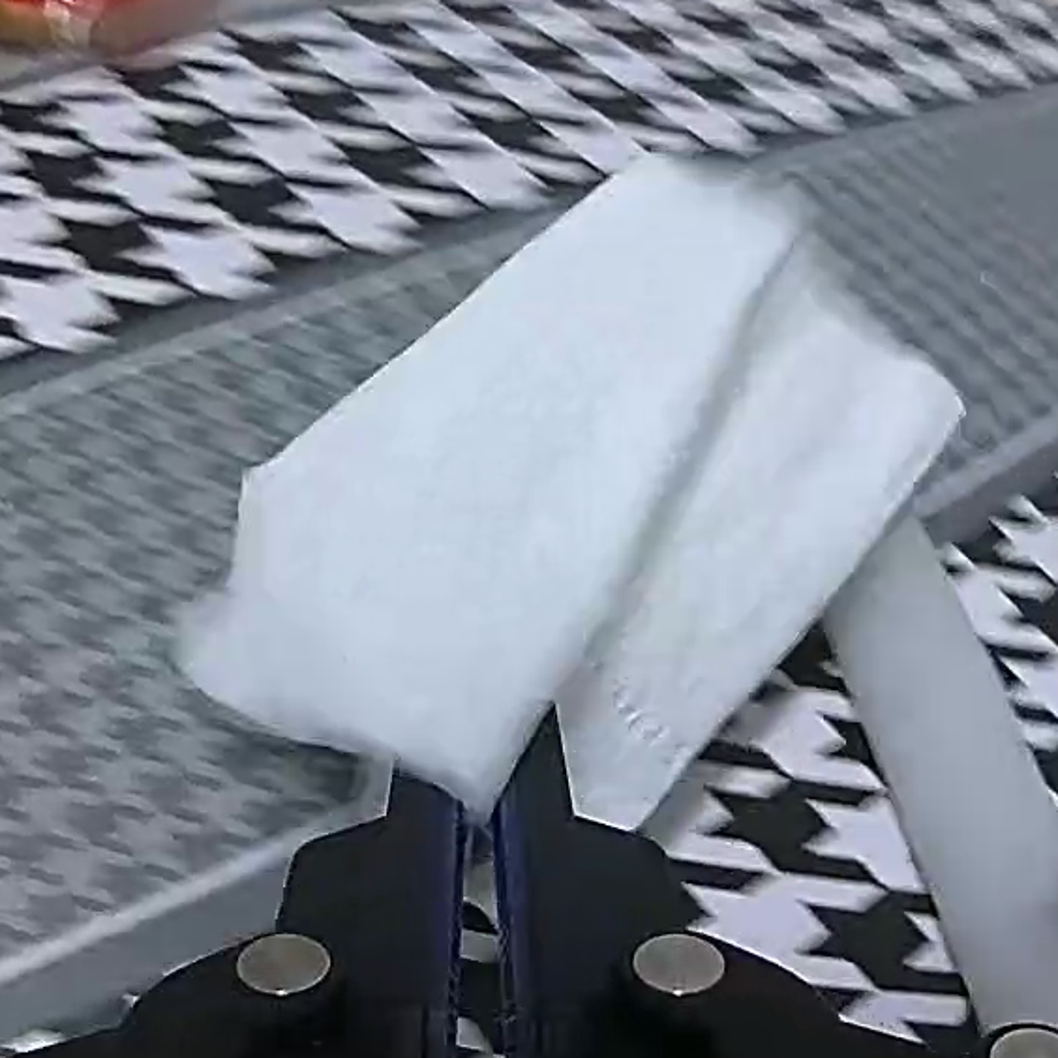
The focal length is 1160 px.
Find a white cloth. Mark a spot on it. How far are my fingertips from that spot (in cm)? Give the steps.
Where the fingertips would meet: pixel (468, 739), depth ≈ 13.1 cm
White cloth: pixel (625, 473), depth ≈ 13.5 cm
Ahead = object depth - fingertip depth = 13.5 - 13.1 = 0.4 cm
Right of the fingertips ≈ 1.8 cm
Down from the fingertips ≈ -3.1 cm
Straight-line distance = sqrt(ahead^2 + right^2 + down^2) = sqrt(0.4^2 + 1.8^2 + (-3.1)^2) = 3.6 cm
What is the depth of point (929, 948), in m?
0.145
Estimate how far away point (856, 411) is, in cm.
16.2
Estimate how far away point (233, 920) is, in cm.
14.3
